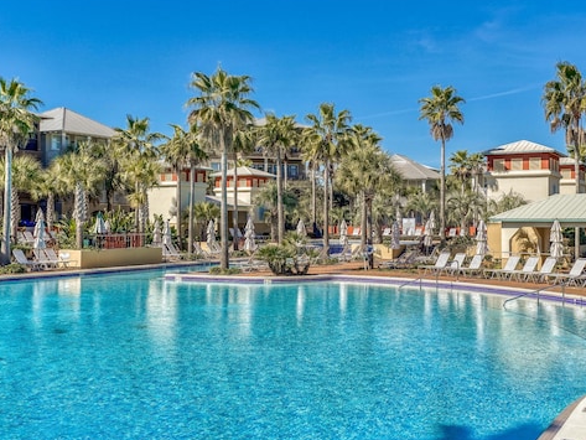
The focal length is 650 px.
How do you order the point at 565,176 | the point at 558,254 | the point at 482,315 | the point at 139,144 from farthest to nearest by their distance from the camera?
1. the point at 565,176
2. the point at 139,144
3. the point at 558,254
4. the point at 482,315

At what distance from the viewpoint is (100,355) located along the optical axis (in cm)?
1283

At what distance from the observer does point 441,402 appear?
936 centimetres

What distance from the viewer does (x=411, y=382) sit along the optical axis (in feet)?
34.3

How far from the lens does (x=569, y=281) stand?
851 inches

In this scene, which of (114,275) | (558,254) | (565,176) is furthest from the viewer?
(565,176)

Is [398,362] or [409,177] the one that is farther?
[409,177]

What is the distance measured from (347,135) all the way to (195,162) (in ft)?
31.6

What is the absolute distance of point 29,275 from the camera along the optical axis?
26.2 m

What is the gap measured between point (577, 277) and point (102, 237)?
21.1 metres

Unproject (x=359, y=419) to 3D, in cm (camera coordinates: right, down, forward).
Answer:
(89, 265, 868)

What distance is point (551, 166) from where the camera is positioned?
47483mm

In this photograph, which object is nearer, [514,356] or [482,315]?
[514,356]

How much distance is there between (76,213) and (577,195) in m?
22.1

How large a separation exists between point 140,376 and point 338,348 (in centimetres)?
399

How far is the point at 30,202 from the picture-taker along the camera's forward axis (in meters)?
51.7

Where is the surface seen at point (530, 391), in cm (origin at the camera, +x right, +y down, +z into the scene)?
(360, 259, 974)

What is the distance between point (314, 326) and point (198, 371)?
478 centimetres

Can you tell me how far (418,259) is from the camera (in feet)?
99.0

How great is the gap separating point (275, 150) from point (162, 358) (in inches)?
1191

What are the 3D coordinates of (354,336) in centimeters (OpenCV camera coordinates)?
(137, 256, 1437)

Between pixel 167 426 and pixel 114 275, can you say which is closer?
pixel 167 426

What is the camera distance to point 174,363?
1198 cm
